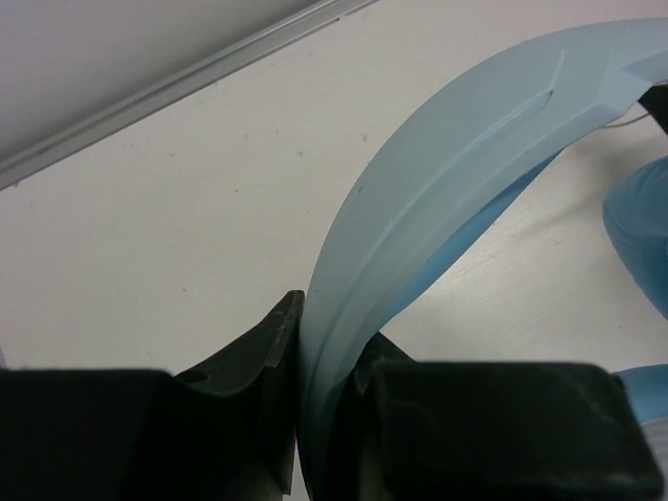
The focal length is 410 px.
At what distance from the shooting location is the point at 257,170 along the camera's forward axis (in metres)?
0.546

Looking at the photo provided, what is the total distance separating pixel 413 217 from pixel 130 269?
21.17 inches

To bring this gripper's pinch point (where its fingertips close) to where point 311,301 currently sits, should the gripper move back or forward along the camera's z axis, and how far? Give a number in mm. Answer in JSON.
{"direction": "back", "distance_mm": 51}

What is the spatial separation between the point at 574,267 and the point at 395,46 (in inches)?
14.93

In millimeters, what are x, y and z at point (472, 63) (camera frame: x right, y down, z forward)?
(186, -265, 555)

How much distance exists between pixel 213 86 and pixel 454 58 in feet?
1.112

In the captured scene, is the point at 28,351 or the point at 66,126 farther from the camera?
the point at 66,126

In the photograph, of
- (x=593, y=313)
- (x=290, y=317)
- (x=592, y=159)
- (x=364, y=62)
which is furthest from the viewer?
(x=364, y=62)

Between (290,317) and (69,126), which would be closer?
(290,317)

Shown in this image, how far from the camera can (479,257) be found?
1.659 feet

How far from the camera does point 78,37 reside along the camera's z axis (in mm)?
507

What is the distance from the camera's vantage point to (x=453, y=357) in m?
0.485

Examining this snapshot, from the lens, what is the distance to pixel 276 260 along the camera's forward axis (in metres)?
0.522

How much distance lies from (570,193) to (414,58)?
0.901 ft

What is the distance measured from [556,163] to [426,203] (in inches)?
20.91

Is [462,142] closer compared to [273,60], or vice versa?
[462,142]

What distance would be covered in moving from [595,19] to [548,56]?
637mm

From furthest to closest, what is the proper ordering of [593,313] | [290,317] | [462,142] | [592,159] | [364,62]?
[364,62], [592,159], [593,313], [290,317], [462,142]

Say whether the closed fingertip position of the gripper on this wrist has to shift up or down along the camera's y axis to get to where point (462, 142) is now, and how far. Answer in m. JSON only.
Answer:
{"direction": "up", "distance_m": 0.038}

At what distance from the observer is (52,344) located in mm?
520

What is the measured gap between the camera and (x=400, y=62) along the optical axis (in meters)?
0.562

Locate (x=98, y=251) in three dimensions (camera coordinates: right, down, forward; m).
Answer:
(-0.318, -0.007, 0.540)

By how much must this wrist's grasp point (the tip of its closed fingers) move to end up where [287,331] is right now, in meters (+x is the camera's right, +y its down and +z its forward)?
(-0.007, 0.003, -0.046)

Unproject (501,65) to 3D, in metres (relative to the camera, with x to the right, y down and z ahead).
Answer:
(0.035, -0.041, 0.087)

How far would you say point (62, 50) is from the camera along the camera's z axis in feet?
1.677

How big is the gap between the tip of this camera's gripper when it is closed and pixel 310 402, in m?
0.062

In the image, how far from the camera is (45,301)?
1.744ft
